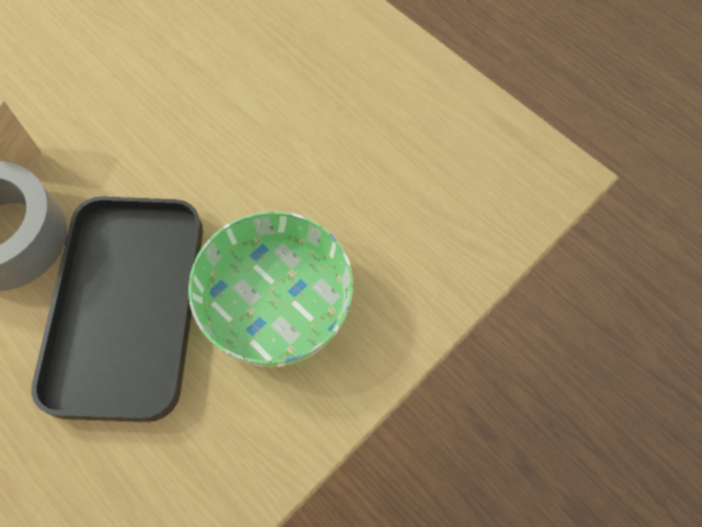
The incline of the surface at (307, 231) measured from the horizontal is 80°.
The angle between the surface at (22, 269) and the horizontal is 90°.
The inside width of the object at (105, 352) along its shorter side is 113 mm.
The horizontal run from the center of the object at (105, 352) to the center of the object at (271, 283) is 136 mm.
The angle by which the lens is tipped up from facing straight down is 24°.
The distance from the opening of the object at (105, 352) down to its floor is 16 mm.
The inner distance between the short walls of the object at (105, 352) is 200 mm.
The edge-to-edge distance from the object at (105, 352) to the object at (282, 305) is 7 mm.
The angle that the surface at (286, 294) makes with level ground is 0°.
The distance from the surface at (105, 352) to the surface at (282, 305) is 161 mm.
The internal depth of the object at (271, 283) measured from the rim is 40 mm.
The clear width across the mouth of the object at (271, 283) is 138 mm.
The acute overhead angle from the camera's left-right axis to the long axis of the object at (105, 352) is 88°.
